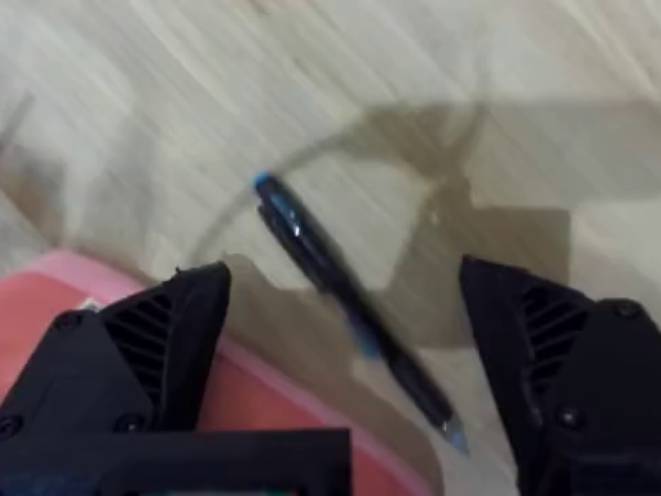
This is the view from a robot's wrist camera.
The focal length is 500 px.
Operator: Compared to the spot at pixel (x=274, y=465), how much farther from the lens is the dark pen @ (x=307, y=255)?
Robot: I'd say 4.3 inches.
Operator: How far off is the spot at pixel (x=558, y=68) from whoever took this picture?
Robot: Its depth is about 7.3 inches.
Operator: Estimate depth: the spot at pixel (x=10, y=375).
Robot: The depth is 6.8 inches.
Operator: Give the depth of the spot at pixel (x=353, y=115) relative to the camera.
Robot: Estimated at 8.0 inches.
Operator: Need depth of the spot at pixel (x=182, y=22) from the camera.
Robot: 8.3 inches, roughly.
